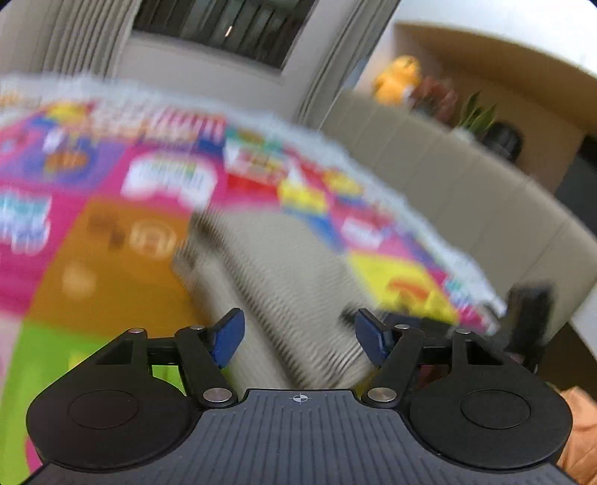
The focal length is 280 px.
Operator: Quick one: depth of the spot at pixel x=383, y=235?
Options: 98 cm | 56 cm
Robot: 56 cm
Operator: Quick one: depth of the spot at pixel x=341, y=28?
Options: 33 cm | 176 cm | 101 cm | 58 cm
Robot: 176 cm
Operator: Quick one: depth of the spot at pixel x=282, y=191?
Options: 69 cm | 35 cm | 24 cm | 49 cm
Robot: 49 cm
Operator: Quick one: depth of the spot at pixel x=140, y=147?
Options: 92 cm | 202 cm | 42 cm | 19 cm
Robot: 42 cm
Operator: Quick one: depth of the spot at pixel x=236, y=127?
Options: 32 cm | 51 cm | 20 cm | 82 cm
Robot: 82 cm
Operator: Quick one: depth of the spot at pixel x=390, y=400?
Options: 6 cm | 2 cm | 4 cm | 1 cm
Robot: 6 cm
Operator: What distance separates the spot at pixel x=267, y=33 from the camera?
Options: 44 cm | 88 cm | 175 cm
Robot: 175 cm
